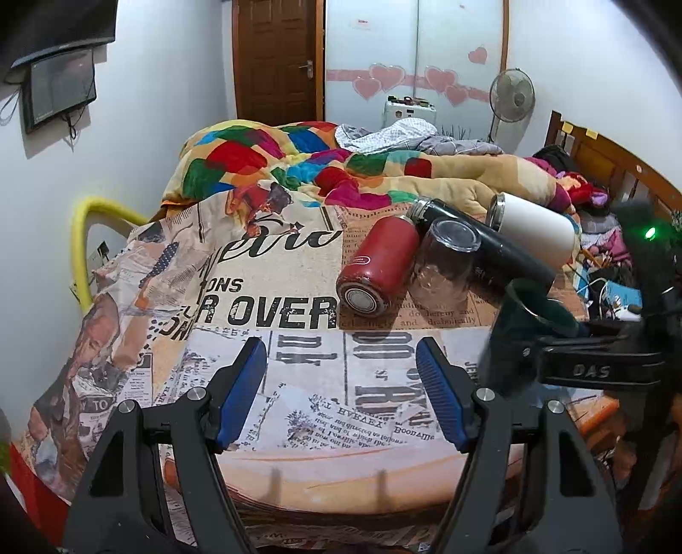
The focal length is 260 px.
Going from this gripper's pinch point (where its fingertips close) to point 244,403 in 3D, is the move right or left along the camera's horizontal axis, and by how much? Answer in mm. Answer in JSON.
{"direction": "left", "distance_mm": 35}

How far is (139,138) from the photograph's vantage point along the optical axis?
1034 millimetres

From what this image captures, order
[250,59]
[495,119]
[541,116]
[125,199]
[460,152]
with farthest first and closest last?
[250,59] > [495,119] > [541,116] > [125,199] > [460,152]

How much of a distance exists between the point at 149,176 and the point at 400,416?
1.761 meters

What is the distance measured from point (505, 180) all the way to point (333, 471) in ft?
2.513

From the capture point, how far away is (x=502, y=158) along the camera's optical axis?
0.611 metres

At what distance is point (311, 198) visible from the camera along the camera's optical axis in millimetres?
668

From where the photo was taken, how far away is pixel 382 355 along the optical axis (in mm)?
239

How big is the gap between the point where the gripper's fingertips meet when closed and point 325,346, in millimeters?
122

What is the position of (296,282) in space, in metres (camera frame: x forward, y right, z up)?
(0.308, -0.053, -0.010)

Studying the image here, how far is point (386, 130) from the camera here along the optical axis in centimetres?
96.4

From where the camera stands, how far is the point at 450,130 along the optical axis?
185.1cm

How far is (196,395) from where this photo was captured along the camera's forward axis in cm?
6.9

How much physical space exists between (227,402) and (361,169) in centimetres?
77.6

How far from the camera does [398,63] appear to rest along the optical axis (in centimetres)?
151.9

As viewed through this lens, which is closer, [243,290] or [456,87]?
[243,290]

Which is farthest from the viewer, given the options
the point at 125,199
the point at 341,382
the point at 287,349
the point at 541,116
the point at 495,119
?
the point at 495,119

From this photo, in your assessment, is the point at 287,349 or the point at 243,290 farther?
the point at 243,290

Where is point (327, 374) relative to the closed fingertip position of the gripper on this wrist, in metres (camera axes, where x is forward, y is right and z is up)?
(0.095, -0.013, -0.056)

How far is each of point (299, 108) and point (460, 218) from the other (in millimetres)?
2633

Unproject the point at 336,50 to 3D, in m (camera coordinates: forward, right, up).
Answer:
(1.466, -0.041, 1.723)

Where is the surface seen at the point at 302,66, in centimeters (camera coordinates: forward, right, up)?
(196.6, -38.5, 205.3)

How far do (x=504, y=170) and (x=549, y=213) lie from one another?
41.9cm

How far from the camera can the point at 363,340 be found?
25.1cm

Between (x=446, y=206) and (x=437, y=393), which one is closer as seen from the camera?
(x=437, y=393)

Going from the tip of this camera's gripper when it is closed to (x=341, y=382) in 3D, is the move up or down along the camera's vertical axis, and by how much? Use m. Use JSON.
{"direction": "down", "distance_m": 0.061}

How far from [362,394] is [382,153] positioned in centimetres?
78.9
